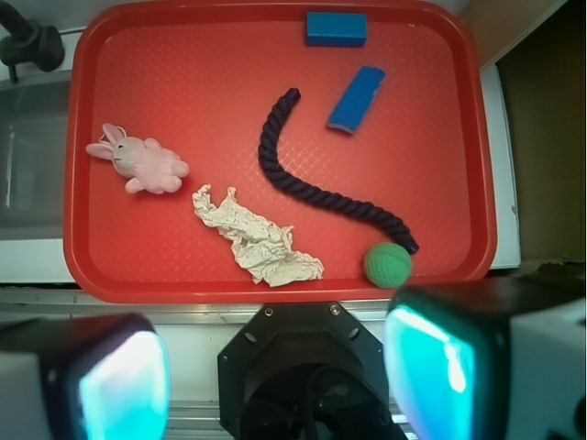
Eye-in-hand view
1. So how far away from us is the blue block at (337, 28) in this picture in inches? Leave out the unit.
11.5
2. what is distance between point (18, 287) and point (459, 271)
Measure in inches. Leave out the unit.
17.1
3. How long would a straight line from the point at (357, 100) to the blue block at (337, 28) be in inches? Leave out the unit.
3.2
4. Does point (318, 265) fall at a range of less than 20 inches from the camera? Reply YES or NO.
YES
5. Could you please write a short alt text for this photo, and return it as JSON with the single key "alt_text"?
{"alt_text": "A red tray seen from above, holding a pink toy rabbit, a dark twisted rope, crumpled paper, a green ball and two blue rectangular objects."}
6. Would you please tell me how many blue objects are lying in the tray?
There are two blue objects in the tray.
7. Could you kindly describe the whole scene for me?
The photo looks down on a red tray with a few scattered items: a pink plush rabbit on the left, a crumpled piece of pale paper near the front, a dark twisted rope across the middle, a green ball at the lower right and two blue rectangular pieces towards the top. A grey basin with a dark tap is partly visible on the left. The black gripper, with glowing bluish areas on either side, shows along the bottom of the view.
